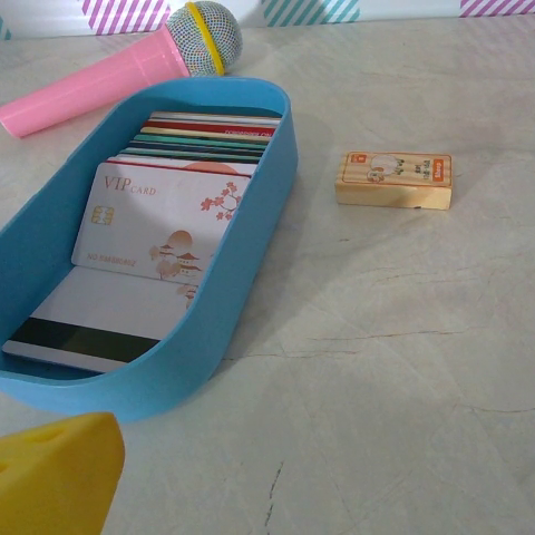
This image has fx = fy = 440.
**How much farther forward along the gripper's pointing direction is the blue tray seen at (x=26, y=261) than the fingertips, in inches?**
Approximately 4.2 in.

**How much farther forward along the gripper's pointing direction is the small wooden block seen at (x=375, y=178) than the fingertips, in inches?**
Approximately 6.5 in.

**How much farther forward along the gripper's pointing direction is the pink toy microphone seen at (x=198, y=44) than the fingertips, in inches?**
Approximately 11.1 in.

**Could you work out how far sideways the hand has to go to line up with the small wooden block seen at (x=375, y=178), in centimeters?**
2.1 cm to the right, more or less.

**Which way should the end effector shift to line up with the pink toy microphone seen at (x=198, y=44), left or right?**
Left!

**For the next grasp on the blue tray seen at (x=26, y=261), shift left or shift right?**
Left!

